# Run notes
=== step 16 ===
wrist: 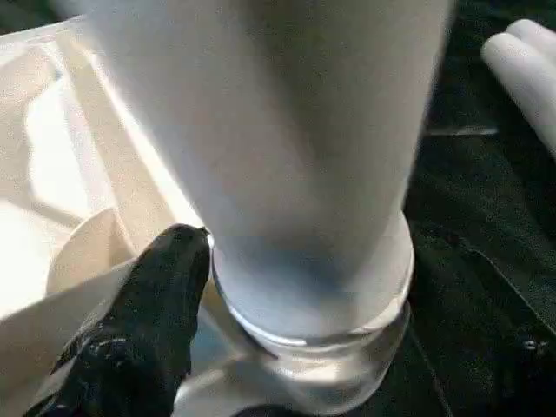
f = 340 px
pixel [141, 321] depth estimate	59 millimetres
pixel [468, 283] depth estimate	68 millimetres
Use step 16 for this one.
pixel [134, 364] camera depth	56 millimetres
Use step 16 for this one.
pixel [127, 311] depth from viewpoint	60 millimetres
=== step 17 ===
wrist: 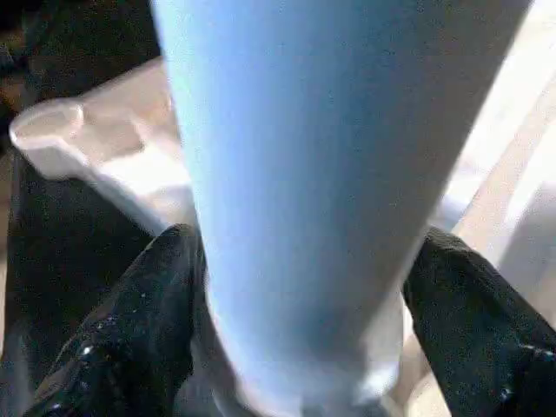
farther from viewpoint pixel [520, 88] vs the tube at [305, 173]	Pixel [520, 88]
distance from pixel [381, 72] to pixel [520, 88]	302 millimetres
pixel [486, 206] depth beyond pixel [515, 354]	134 millimetres
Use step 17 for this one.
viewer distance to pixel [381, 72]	37 millimetres
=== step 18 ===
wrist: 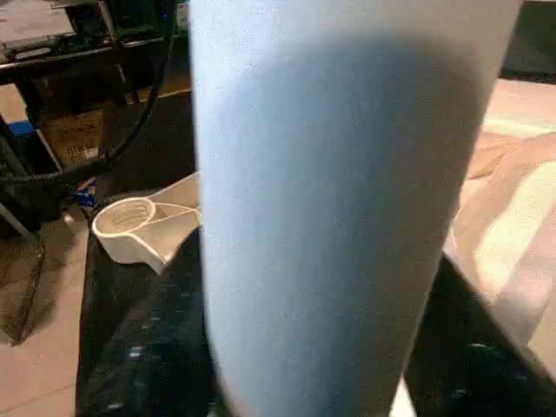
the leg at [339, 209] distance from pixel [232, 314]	28 millimetres
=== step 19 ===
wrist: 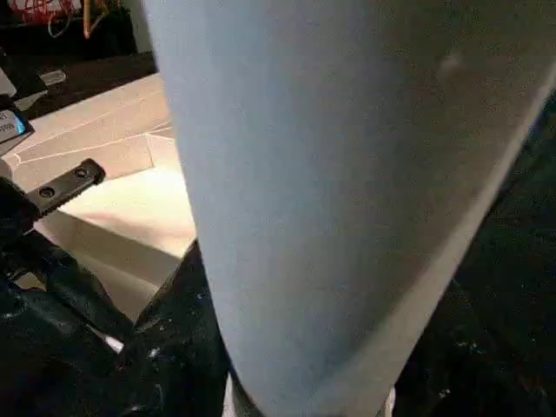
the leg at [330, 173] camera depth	45 millimetres
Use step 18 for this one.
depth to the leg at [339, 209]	51 millimetres
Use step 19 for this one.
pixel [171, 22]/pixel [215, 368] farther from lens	Pixel [215, 368]
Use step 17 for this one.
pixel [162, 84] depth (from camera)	268 millimetres
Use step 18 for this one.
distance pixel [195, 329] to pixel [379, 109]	50 millimetres
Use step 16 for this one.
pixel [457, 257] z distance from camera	75 millimetres
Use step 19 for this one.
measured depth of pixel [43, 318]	162 millimetres
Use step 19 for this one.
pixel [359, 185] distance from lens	46 millimetres
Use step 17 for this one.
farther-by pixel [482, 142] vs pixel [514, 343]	172 millimetres
